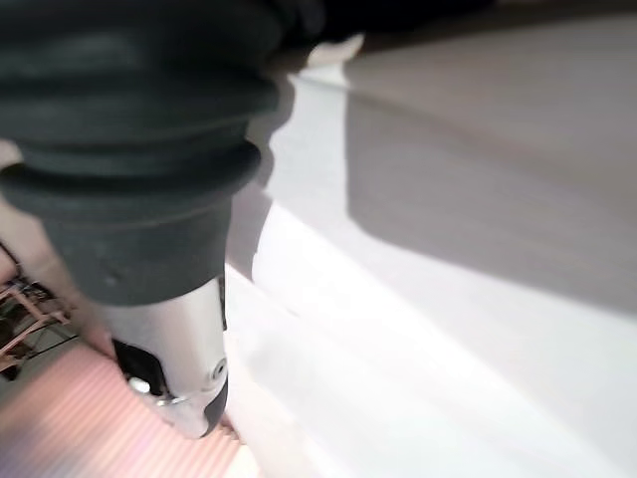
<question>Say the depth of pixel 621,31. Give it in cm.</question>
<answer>9.7 centimetres</answer>
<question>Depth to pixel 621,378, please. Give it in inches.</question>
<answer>5.8 inches</answer>
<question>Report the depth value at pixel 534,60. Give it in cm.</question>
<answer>11.2 centimetres</answer>
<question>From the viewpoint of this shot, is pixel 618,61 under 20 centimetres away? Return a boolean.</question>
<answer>True</answer>
